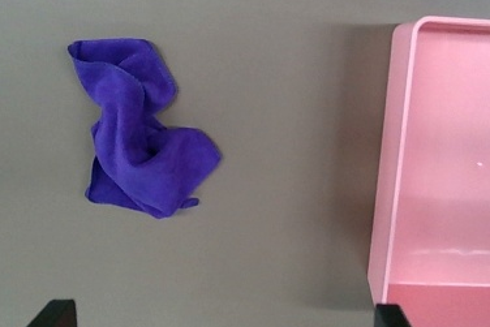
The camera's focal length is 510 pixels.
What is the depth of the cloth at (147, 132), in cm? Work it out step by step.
Real size ≈ 19.1 cm
Opposite edges: (136, 40), (159, 218)
Apparent size = √((159 - 136)² + (218 - 40)²) = 179 px
Distance = focal length × real size / apparent size = 510 × 19.1 / 179 = 54.4 cm
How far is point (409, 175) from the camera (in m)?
0.56
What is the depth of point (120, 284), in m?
0.59
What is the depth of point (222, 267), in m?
0.59
